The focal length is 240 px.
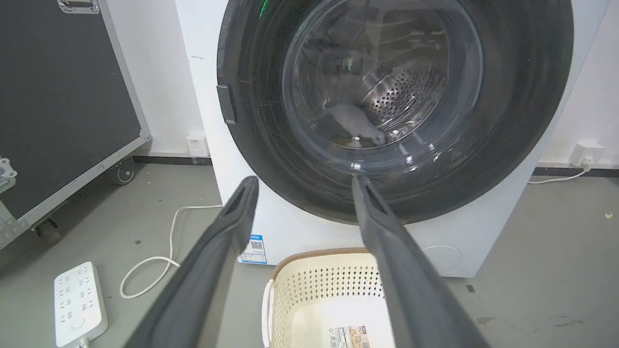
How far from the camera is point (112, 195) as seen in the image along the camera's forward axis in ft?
3.209

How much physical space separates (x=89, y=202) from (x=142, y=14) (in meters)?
0.775

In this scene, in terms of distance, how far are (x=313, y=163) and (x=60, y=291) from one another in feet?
2.441

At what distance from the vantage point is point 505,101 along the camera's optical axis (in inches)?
12.74

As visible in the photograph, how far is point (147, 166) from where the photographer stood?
1185 mm

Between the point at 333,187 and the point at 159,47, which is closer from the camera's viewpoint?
the point at 333,187

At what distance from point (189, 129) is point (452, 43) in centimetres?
105.0

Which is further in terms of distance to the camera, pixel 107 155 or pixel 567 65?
pixel 107 155

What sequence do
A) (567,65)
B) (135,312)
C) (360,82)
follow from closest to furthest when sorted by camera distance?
(567,65) → (360,82) → (135,312)

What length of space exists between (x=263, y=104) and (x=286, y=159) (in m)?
0.103

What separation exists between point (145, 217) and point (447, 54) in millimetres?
1015

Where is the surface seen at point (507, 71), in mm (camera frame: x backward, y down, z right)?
(-309, -132, 271)

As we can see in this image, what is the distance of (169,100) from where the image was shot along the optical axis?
1.003 m

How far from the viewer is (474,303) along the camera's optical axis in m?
0.548

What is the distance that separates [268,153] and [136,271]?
1.890 feet

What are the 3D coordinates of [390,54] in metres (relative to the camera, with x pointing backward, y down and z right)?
(-0.375, -0.184, 0.132)

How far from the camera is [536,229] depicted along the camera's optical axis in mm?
729

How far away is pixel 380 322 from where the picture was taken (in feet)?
1.699

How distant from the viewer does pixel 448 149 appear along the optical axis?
388 millimetres

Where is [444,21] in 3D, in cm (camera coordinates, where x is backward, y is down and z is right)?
(-32.1, -20.8, 19.2)

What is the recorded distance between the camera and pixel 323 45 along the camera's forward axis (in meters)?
0.372

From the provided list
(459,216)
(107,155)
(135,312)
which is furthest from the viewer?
(107,155)

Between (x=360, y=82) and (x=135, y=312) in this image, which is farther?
(x=135, y=312)
